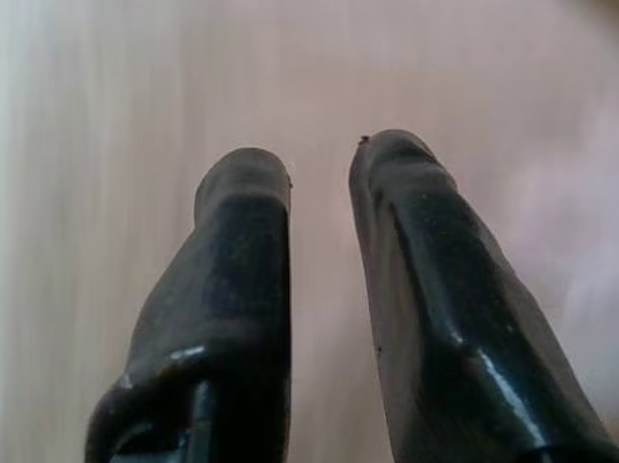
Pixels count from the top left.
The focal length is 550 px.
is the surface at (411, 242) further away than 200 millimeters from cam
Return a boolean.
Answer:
false
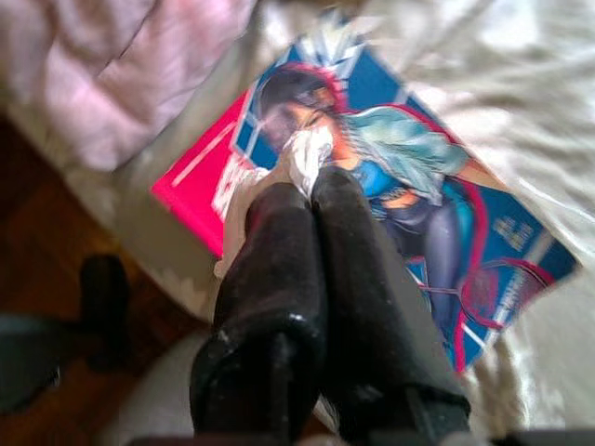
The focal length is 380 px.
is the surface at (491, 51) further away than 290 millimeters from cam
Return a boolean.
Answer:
false
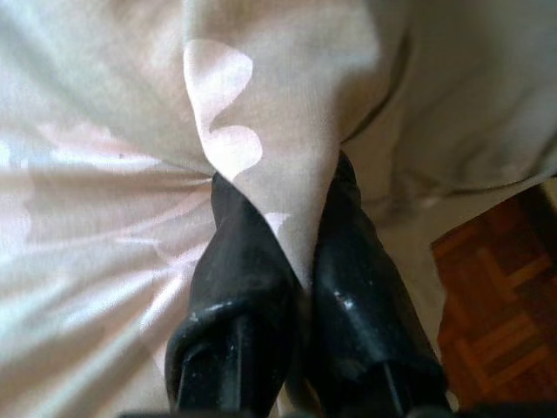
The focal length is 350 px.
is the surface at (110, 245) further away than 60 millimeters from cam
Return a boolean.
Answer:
true
